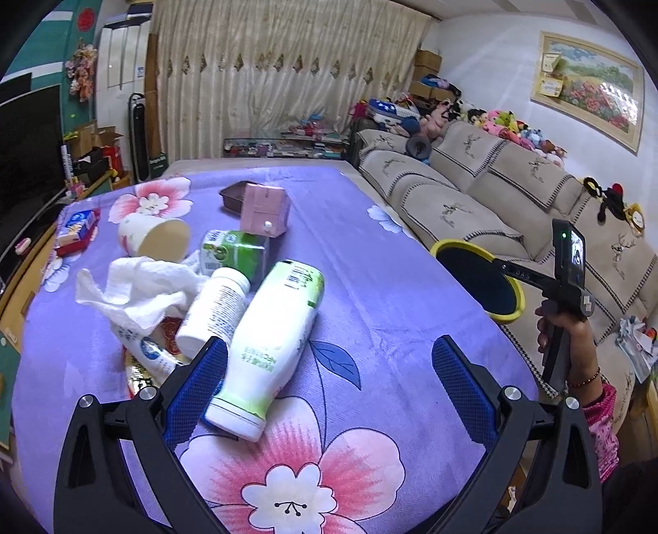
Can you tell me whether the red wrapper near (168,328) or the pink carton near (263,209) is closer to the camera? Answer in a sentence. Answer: In this photo, of the red wrapper near (168,328) and the pink carton near (263,209), the one closer to the camera is the red wrapper.
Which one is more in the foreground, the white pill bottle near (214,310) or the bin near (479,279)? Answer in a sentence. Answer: Of the white pill bottle near (214,310) and the bin near (479,279), the camera is closer to the white pill bottle.
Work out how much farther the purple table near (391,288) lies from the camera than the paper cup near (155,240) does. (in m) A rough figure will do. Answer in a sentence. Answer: Behind the paper cup near (155,240), at a greater camera distance, sits the purple table near (391,288), by 0.08 m.
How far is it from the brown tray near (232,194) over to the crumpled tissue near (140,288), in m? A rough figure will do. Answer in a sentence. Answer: The segment joining the brown tray near (232,194) and the crumpled tissue near (140,288) has a length of 0.24 m.
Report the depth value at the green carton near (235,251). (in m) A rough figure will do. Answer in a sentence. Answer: The green carton near (235,251) has a depth from the camera of 0.24 m.
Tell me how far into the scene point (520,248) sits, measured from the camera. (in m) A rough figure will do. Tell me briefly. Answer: The depth at point (520,248) is 1.10 m.
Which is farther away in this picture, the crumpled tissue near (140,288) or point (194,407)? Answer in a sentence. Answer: Comparing point (194,407) and the crumpled tissue near (140,288), the more distant object is the crumpled tissue near (140,288).
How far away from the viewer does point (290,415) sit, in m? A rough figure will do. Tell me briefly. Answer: The photo places point (290,415) at a depth of 0.17 m.
